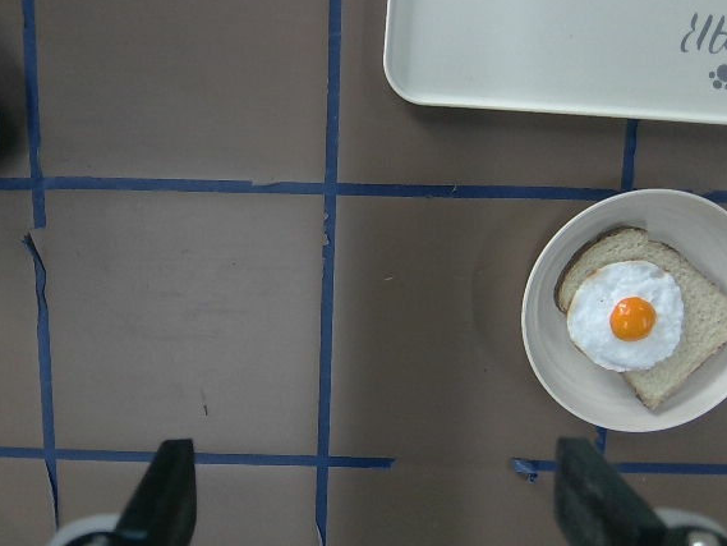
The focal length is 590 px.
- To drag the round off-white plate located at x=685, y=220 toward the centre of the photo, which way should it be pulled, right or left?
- left
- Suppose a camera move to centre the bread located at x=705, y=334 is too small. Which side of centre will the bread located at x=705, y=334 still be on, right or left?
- right
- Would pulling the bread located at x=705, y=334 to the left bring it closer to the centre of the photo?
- yes
